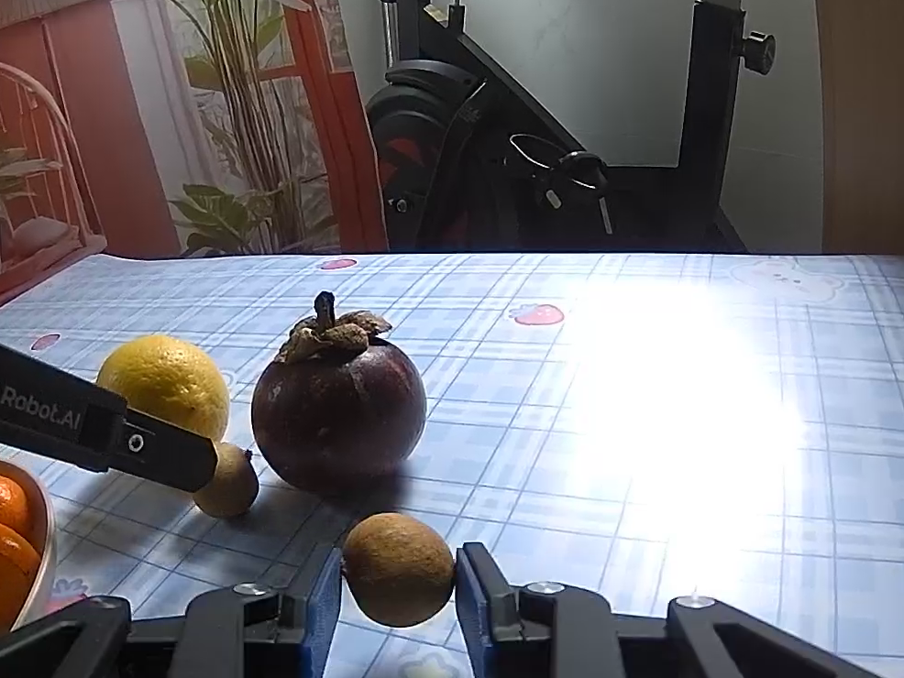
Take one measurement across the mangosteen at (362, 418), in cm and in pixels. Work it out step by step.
True size ≈ 5.4 cm
Endpoints: (272, 360), (412, 450)
Size in pixels = √((412 − 272)² + (450 − 360)²) = 166 px
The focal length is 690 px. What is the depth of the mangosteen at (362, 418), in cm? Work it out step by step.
Distance from the camera = focal length × true size ÷ size in pixels = 690 × 5.4 ÷ 166 = 22.4 cm
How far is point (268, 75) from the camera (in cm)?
100.8
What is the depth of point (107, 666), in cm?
7.5
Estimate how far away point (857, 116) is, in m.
0.363
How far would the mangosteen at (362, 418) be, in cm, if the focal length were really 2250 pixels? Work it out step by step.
Distance from the camera = focal length × true size ÷ size in pixels = 2250 × 5.4 ÷ 166 = 73.2 cm
